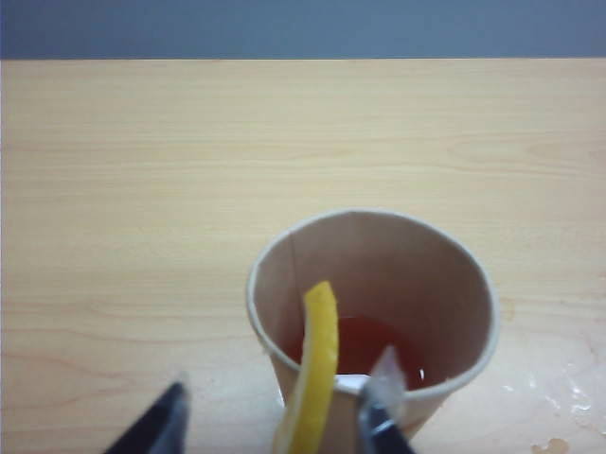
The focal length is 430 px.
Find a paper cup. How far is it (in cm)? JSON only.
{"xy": [396, 271], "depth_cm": 16.4}
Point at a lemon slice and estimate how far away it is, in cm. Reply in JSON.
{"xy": [299, 430], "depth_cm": 8.6}
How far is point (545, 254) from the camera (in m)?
0.269
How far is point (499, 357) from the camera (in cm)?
21.7
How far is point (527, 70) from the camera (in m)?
0.472
